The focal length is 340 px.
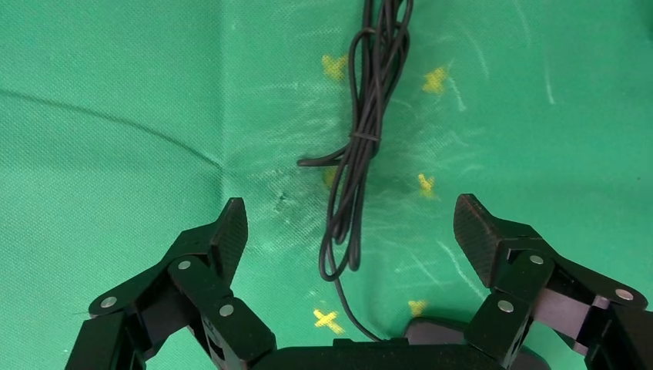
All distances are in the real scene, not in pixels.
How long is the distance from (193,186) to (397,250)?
118 millimetres

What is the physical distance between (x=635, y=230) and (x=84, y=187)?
0.330 m

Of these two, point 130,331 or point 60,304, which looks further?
point 60,304

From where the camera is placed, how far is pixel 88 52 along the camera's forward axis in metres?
0.153

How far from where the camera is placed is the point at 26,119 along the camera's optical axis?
0.155 meters

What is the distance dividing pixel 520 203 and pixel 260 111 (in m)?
0.161

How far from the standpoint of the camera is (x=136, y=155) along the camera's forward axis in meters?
0.165

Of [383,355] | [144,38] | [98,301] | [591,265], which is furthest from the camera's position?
[591,265]

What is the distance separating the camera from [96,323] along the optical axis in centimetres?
8.0

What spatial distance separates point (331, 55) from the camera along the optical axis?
6.64 inches

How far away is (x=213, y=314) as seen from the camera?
3.14 inches

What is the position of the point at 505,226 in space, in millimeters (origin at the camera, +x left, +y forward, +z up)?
(-63, 120, -13)

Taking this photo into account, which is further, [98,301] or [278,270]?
[278,270]

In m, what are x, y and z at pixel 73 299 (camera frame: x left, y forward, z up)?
(0.135, 0.176, -0.059)

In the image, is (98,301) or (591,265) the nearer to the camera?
(98,301)

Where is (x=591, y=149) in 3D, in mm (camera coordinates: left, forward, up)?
(-160, 203, 24)

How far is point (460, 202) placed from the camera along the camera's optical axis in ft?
0.476

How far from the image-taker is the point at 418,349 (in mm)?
68

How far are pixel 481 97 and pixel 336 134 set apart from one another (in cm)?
8.4

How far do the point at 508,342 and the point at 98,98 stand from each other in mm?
187

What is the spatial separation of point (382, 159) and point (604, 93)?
0.459ft

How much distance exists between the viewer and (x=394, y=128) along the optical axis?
18.1 cm

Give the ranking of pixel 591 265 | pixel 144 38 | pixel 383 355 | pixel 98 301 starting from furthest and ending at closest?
pixel 591 265, pixel 144 38, pixel 98 301, pixel 383 355
